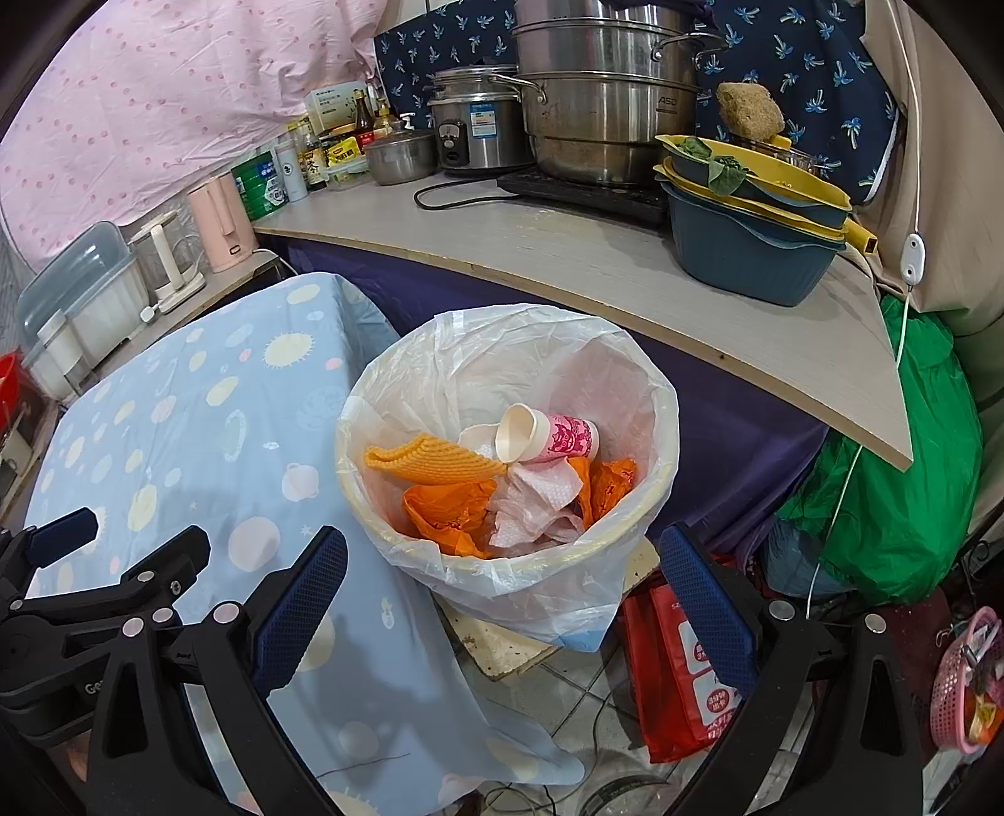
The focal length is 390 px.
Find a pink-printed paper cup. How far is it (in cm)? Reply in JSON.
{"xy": [531, 434], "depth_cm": 33.3}
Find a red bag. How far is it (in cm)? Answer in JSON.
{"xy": [684, 709], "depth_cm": 49.2}
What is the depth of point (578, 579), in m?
0.226
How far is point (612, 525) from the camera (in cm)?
20.6
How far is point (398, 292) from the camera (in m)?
0.681
